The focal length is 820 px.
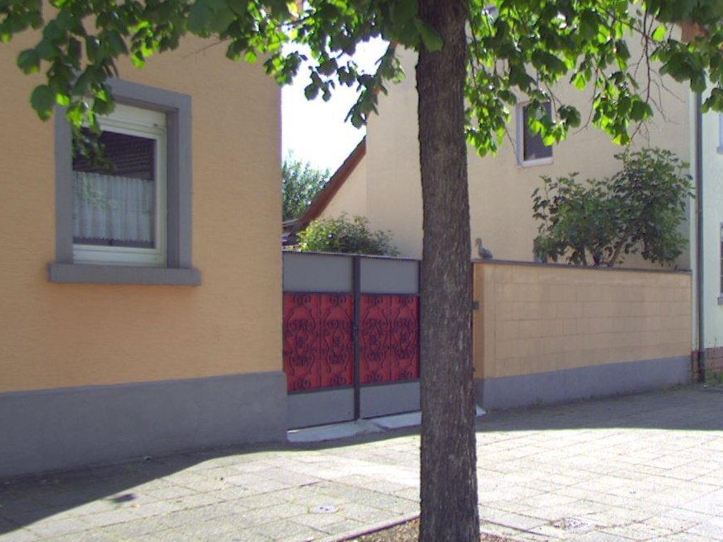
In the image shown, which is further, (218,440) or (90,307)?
(218,440)

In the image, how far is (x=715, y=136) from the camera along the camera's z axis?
1593 centimetres

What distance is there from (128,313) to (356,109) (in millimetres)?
2910

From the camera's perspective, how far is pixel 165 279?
7302mm

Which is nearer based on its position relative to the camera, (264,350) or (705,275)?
(264,350)

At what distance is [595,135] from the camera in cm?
1665

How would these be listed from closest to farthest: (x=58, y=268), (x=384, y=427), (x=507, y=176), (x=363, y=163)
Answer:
(x=58, y=268) → (x=384, y=427) → (x=507, y=176) → (x=363, y=163)

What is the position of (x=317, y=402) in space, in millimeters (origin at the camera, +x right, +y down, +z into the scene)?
(-454, 1354, 8734)

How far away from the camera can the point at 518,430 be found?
8.83 metres

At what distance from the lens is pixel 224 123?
7.90 meters

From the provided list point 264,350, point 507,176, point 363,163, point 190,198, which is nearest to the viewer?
point 190,198

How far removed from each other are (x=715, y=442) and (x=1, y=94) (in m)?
7.34

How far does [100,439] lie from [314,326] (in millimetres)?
2619

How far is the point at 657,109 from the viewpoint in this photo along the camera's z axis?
3911mm

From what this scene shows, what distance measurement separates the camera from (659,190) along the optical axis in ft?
44.2

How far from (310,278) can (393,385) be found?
5.65ft

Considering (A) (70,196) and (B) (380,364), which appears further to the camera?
(B) (380,364)

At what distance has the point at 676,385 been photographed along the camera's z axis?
45.2 ft

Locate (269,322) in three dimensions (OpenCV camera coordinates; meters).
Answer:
(-0.90, 0.50, 8.22)

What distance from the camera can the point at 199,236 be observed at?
25.1 ft

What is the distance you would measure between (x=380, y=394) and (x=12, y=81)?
4.93 meters

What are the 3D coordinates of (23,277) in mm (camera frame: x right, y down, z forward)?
(-2570, 49, 6491)

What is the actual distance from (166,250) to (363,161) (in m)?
16.0
